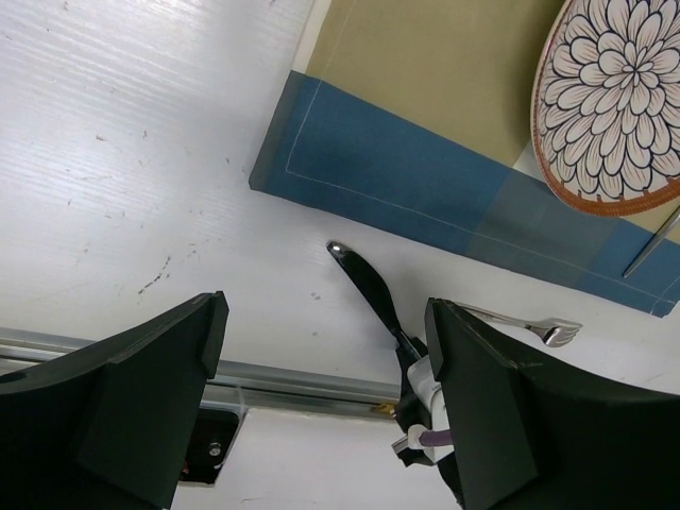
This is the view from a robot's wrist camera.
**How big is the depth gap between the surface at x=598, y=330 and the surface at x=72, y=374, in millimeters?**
379 mm

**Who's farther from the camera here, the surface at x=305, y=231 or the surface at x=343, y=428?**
The surface at x=343, y=428

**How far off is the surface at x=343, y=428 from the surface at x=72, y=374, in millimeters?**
394 mm

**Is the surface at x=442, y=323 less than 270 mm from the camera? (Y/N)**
Y

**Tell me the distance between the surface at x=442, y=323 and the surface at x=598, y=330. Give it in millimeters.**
411 mm

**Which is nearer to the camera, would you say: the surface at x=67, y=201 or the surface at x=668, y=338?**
The surface at x=67, y=201

